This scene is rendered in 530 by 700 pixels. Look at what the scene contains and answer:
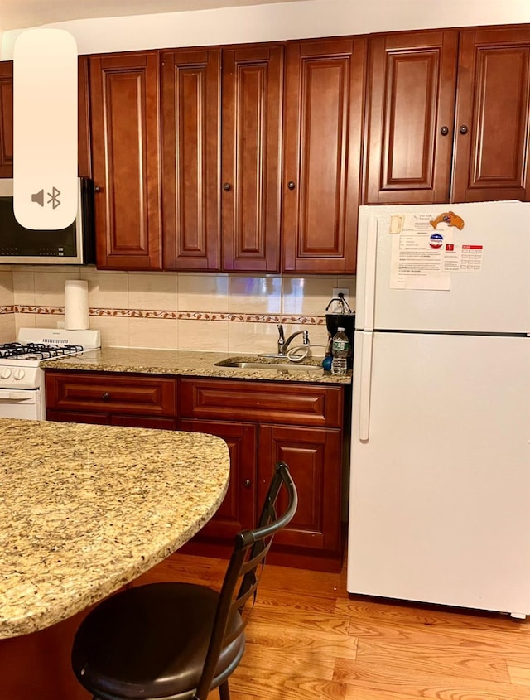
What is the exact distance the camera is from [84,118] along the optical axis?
2.65 metres

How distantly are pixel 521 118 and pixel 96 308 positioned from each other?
94.3 inches

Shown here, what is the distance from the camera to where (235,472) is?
243cm

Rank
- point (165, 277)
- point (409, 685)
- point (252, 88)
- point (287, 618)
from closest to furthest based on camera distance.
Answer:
point (409, 685), point (287, 618), point (252, 88), point (165, 277)

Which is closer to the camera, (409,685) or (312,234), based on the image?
(409,685)

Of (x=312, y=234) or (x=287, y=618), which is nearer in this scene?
(x=287, y=618)

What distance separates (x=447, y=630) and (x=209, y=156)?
2.31 m

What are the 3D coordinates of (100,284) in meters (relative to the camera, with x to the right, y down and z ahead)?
(-0.97, -0.39, 3.09)

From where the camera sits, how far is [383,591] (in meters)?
2.16

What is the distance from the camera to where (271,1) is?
2.60m

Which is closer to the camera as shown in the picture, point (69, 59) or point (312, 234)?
point (69, 59)

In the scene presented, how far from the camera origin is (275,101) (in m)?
2.43

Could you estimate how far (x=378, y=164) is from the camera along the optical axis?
2.37 metres

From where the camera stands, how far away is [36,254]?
107 inches

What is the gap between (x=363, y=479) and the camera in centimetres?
212

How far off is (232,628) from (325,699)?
894 mm

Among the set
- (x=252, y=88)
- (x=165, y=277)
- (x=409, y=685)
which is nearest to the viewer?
(x=409, y=685)

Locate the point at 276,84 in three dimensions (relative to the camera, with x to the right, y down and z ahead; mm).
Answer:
(52, -1235, 2422)

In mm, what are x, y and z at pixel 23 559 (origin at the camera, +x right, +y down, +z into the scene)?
(-355, 308, 766)

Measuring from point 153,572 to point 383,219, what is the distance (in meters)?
1.82

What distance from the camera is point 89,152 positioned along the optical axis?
8.75ft

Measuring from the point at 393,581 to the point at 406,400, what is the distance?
29.8 inches

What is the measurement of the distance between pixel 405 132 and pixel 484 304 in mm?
906
